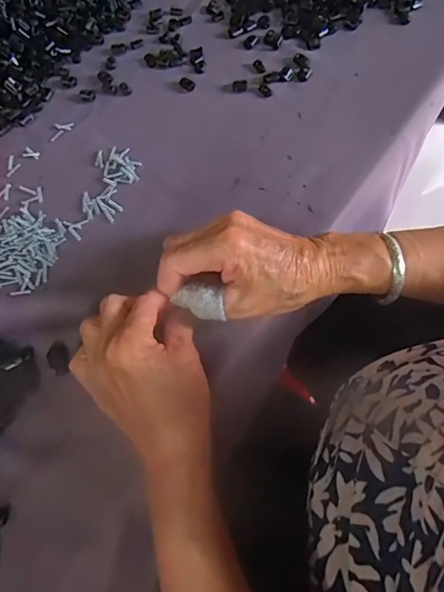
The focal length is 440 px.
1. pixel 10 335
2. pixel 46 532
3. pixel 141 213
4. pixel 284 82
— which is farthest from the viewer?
pixel 284 82

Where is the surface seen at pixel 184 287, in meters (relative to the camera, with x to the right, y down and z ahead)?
(-0.027, -0.009, 0.325)

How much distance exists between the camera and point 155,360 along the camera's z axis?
0.950 ft

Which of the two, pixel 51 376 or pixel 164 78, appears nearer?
pixel 51 376

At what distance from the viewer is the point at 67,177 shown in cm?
39.7

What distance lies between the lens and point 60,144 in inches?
16.20

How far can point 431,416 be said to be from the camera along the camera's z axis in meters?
0.317

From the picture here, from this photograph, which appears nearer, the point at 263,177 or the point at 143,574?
the point at 143,574

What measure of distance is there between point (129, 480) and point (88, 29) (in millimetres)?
445

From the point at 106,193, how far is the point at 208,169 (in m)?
0.097

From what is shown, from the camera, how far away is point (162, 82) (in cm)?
43.3

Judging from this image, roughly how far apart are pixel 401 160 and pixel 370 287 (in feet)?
0.583

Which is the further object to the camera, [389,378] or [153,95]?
[153,95]

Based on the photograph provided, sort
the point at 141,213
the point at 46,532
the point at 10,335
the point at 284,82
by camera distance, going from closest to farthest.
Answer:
the point at 46,532
the point at 10,335
the point at 141,213
the point at 284,82

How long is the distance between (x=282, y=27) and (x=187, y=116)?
163 mm

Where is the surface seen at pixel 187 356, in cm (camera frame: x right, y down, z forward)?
(-2.4, 3.8, 31.1)

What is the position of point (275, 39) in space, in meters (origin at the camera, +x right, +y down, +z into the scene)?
(0.058, -0.280, 0.446)

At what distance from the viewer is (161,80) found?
433 millimetres

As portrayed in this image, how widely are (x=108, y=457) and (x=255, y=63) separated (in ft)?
1.285

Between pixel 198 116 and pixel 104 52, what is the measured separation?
14.0cm

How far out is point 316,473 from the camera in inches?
14.82

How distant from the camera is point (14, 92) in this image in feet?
1.372

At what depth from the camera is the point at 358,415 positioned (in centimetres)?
36.6
